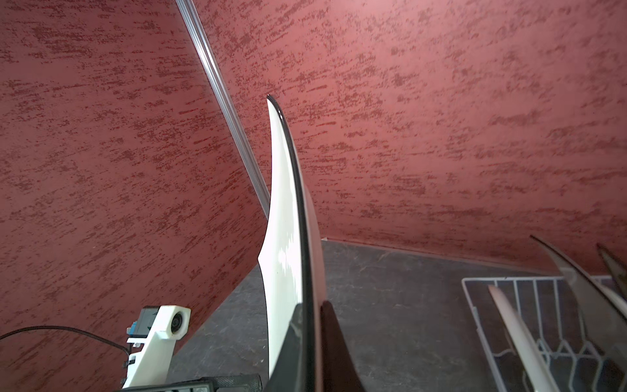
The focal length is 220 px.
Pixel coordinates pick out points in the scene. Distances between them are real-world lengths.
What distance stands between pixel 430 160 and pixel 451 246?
239 millimetres

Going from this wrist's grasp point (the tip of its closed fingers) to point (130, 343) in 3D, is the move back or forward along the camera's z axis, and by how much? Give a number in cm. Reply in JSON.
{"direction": "forward", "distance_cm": 14.8}

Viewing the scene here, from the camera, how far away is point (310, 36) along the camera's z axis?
0.514 m

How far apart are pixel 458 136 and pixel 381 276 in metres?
0.370

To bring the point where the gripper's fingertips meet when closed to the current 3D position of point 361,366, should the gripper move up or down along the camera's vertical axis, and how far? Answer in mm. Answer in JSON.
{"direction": "down", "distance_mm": 271}

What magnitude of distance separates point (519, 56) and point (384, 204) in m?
0.385

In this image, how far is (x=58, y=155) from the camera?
45.8cm

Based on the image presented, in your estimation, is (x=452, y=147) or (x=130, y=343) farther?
(x=452, y=147)

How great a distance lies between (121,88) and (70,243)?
353 millimetres

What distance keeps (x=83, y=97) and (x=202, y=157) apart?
285 millimetres

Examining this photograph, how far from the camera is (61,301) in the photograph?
0.459 m

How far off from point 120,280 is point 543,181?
0.941 metres

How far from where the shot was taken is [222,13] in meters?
0.615

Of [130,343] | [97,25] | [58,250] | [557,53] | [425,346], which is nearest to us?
[130,343]

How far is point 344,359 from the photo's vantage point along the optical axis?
6.2cm

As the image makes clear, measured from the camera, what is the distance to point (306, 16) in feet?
1.636

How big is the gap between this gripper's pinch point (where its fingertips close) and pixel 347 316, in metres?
0.499

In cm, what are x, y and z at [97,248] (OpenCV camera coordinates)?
(-48.6, 12.4, 50.5)

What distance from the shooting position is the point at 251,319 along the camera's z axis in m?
0.606

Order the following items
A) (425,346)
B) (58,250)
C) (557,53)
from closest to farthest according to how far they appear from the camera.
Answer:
(557,53)
(425,346)
(58,250)

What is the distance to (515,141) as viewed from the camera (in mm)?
412

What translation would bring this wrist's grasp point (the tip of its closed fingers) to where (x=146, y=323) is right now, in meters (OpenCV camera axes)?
(-0.183, 0.089, 0.153)

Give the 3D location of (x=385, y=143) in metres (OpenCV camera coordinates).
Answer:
(0.187, -0.108, 0.542)

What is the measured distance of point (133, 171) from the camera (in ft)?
1.840

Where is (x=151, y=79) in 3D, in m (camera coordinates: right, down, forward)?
(-0.428, -0.282, 0.595)

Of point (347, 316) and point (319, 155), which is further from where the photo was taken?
point (319, 155)

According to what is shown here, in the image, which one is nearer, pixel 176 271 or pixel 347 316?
pixel 347 316
